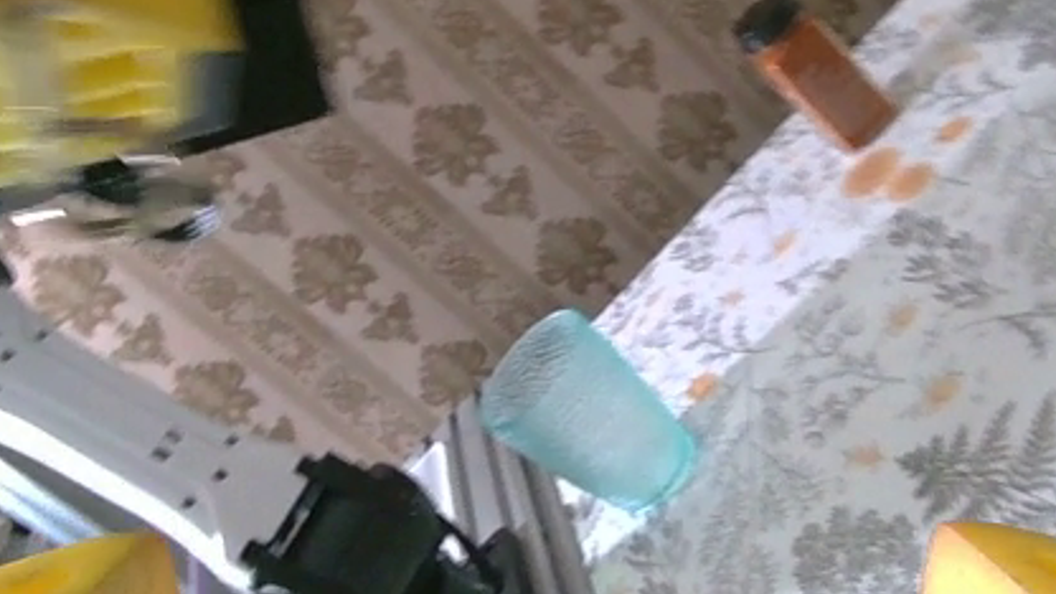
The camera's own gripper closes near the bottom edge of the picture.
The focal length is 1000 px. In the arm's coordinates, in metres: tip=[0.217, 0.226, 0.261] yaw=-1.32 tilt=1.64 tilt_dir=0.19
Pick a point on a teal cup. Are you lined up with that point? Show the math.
Teal cup: pixel (587, 407)
Going straight down, the gripper lands: below the picture
Offset right in the picture ≈ -0.119 m
Offset up in the picture ≈ 0.358 m
Picture right, in the arm's axes = (cos(yaw), sin(yaw)) = (cos(-1.32), sin(-1.32)) = (0.248, -0.969)
Picture up, in the arm's axes = (-sin(yaw), cos(yaw)) = (0.969, 0.248)
Move = offset right × picture right + offset up × picture up = -0.119 × (0.248, -0.969) + 0.358 × (0.969, 0.248) = (0.317, 0.204) m
Goal = tip + move = (0.217, 0.226) + (0.317, 0.204) = (0.534, 0.430) m
Length of the move = √(0.317² + 0.204²) = 0.377 m
Lined up (within 0.02 m)? 0.377 ≥ 0.02, so no
